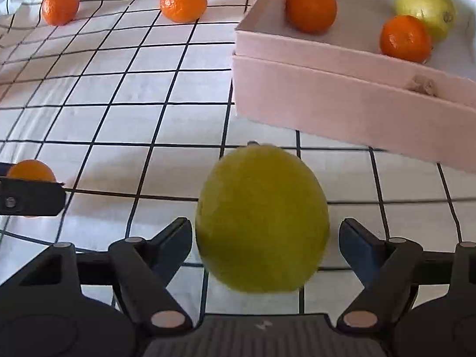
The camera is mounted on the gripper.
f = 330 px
Where should a highlight box go to cover the orange at 310,6, right or left?
right

If the picture were flipped upside down, would the orange at 310,6 be below the large yellow-green fruit at 261,218?
yes

If a robot cleared objects in order of distance from the camera, farthest first, would the orange at 310,6 be cleared before the large yellow-green fruit at 261,218?
yes

If I tell someone to run a cable straight from the camera to one object, which needs less cable, the large yellow-green fruit at 261,218 or the orange at 310,6?
the large yellow-green fruit

